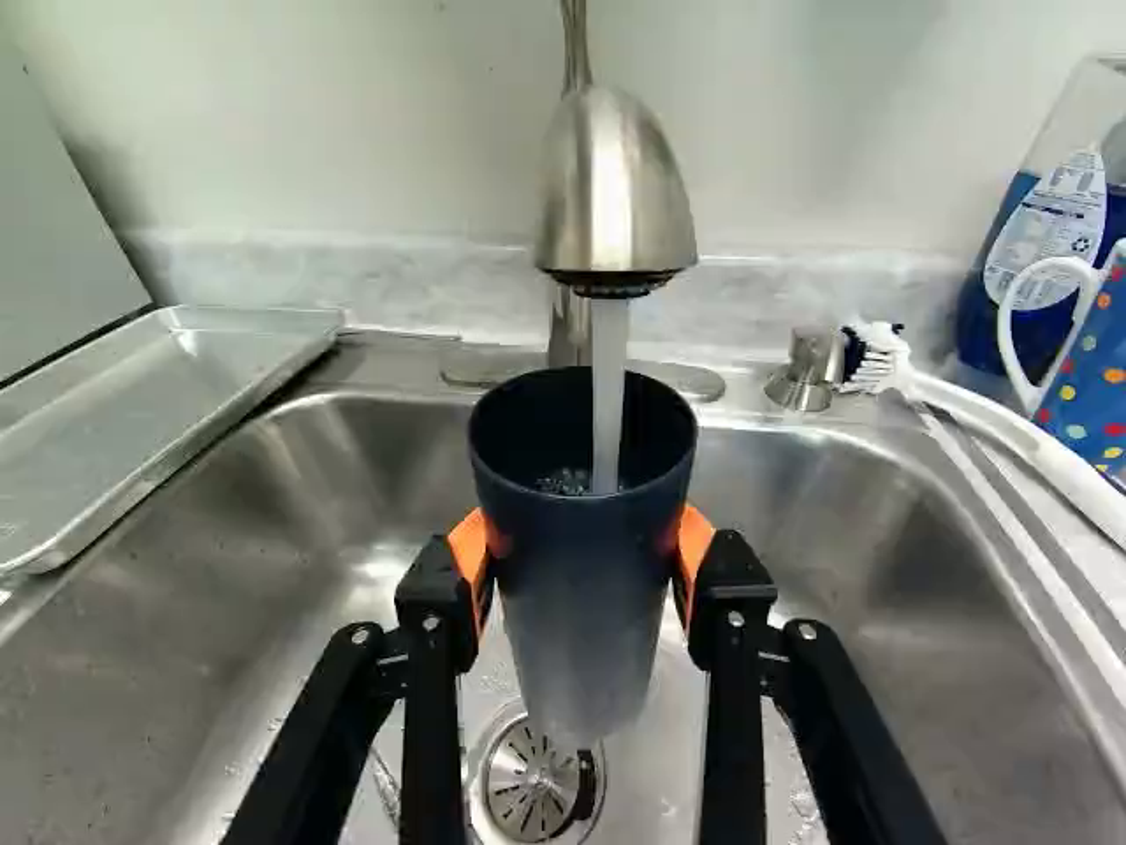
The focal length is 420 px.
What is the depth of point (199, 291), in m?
0.47
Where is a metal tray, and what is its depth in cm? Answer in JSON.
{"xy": [111, 418], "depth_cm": 35.3}
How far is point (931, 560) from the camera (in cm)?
28.5
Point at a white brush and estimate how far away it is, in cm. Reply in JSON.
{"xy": [885, 368], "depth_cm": 34.4}
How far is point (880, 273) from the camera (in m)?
0.37
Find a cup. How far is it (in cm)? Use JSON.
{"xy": [584, 564], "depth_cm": 12.3}
